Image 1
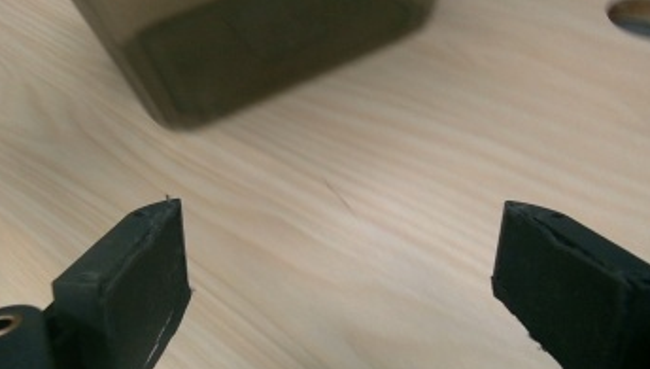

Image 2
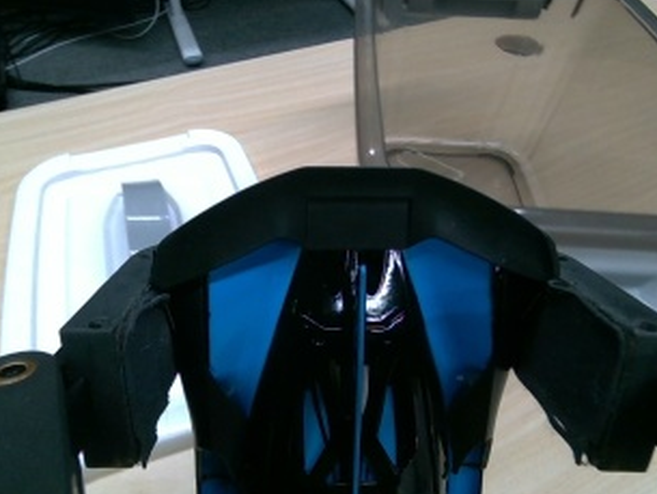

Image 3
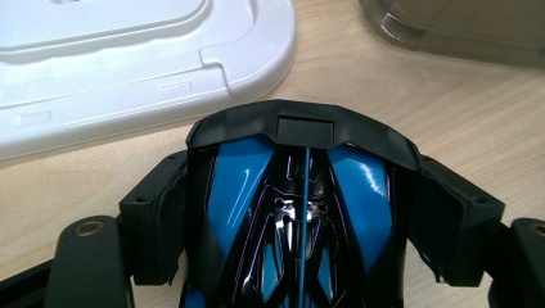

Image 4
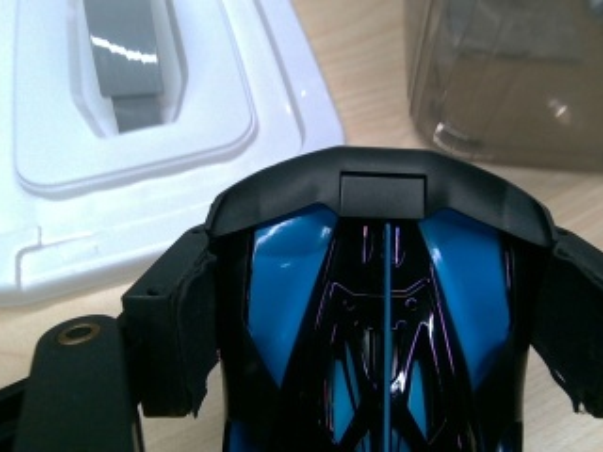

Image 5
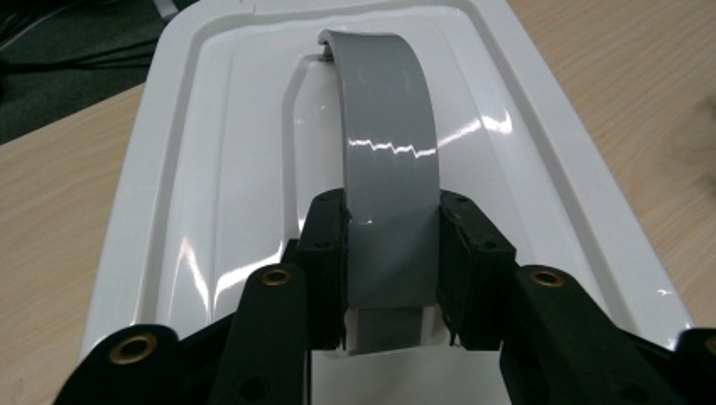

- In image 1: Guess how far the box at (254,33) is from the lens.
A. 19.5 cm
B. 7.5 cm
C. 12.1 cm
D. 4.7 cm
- A
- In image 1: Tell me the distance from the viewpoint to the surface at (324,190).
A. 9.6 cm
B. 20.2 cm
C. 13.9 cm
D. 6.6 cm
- B
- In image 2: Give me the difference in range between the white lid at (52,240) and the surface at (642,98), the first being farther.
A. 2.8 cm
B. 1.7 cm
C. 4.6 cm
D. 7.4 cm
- C
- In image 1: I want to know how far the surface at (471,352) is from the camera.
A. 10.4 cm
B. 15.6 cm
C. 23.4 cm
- B
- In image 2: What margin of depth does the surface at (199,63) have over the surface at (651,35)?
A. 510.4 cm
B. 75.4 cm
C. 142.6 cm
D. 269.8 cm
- C
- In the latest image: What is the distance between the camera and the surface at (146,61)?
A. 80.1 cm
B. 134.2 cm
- B
